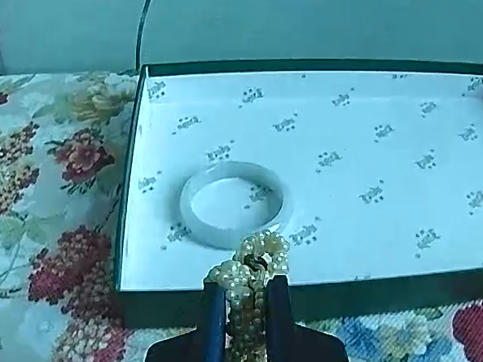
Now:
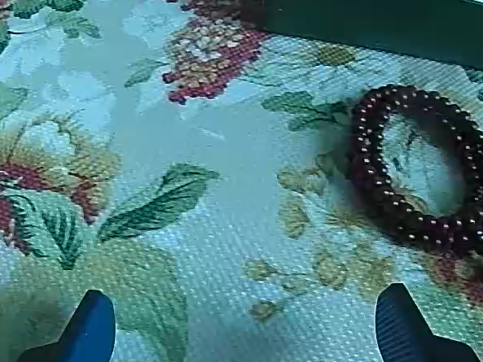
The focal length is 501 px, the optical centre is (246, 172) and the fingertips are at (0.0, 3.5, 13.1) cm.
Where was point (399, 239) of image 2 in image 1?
out of view
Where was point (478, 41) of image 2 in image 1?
[309, 307]
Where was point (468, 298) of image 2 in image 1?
out of view
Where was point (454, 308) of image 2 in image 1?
out of view
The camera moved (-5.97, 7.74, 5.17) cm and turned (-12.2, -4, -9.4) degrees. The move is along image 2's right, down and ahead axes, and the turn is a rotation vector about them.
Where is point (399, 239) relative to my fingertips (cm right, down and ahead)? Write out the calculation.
In image 1: out of view, so can't triangulate
Depth by eye: about 15.7 cm
Right of the camera: about 5.0 cm
Down from the camera: about 2.2 cm
From the fingertips = (right, down, depth) - fingertips = (5.0, 2.2, 15.7) - (0.0, 3.5, 13.1) = (5.0, -1.3, 2.6) cm
Between the fingers? no
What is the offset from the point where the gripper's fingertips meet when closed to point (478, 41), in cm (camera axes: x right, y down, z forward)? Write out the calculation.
In image 1: (309, 307)
Lens distortion: too large to triangulate
Depth by eye: about 19.6 cm
Right of the camera: about 10.1 cm
Down from the camera: about -5.7 cm
From the fingertips = (right, down, depth) - fingertips = (10.1, -5.7, 19.6) - (0.0, 3.5, 13.1) = (10.1, -9.2, 6.5) cm
Between the fingers? no
